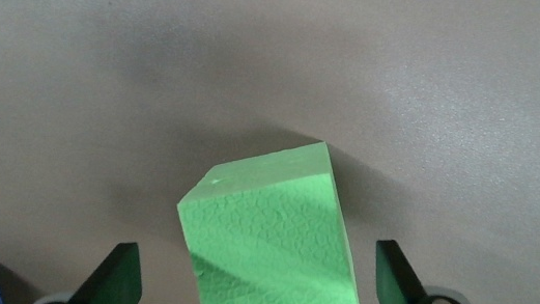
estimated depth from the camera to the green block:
15.0 centimetres
